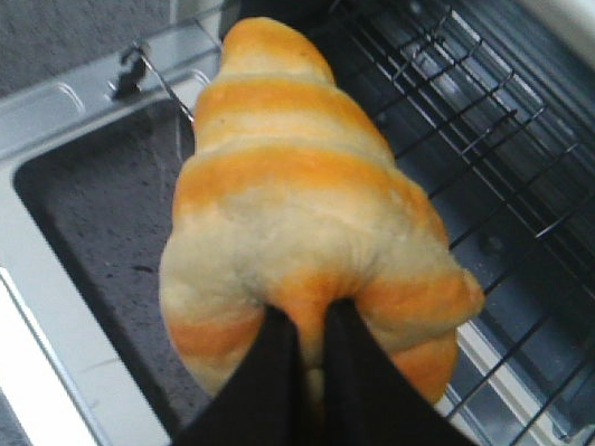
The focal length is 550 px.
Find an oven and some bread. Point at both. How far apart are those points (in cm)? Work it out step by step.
Oven: pixel (512, 101), depth: about 35.9 cm
Bread: pixel (299, 217), depth: about 10.4 cm
Difference in the image plane: about 14.8 cm
Depth difference = 35.9 - 10.4 = 25.5 cm
Distance = sqrt(difference in the image plane^2 + depth difference^2) = sqrt(14.8^2 + 25.5^2) = 29.5 cm
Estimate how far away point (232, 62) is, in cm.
13.5
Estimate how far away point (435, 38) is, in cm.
36.0
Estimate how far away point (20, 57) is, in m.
0.317
